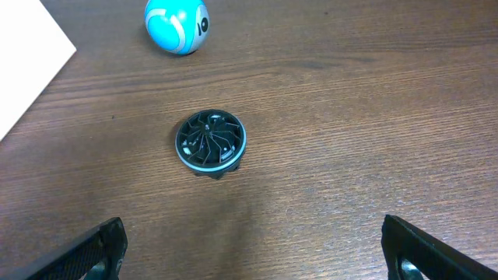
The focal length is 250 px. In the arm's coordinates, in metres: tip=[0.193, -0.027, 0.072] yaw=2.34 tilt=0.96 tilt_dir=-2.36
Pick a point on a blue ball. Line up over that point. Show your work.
Blue ball: pixel (177, 18)
Going straight down, the gripper lands at: (249, 255)
Gap right in the picture: about -0.062 m
Gap up in the picture: about 0.183 m
Picture right, in the arm's axes = (cos(yaw), sin(yaw)) = (cos(2.34), sin(2.34)) = (-0.696, 0.718)
Picture up, in the arm's axes = (-sin(yaw), cos(yaw)) = (-0.718, -0.696)
Move = gap right * picture right + gap up * picture up = -0.062 * (-0.696, 0.718) + 0.183 * (-0.718, -0.696) = (-0.088, -0.172) m
Target = tip + move = (0.193, -0.027) + (-0.088, -0.172) = (0.105, -0.199) m
Distance to move = sqrt((-0.088)^2 + (-0.172)^2) = 0.193 m
Lined up to begin with (within 0.02 m)? 0.193 >= 0.02, so no
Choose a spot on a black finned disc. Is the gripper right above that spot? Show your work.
Black finned disc: pixel (210, 144)
Going straight down, the gripper lands at: (249, 255)
Gap right in the picture: about -0.028 m
Gap up in the picture: about 0.072 m
Picture right, in the arm's axes = (cos(yaw), sin(yaw)) = (cos(2.34), sin(2.34)) = (-0.696, 0.718)
Picture up, in the arm's axes = (-sin(yaw), cos(yaw)) = (-0.718, -0.696)
Move = gap right * picture right + gap up * picture up = -0.028 * (-0.696, 0.718) + 0.072 * (-0.718, -0.696) = (-0.032, -0.070) m
Target = tip + move = (0.193, -0.027) + (-0.032, -0.070) = (0.161, -0.097) m
Distance to move = sqrt((-0.032)^2 + (-0.070)^2) = 0.077 m
Lined up (within 0.02 m)? 0.077 >= 0.02, so no
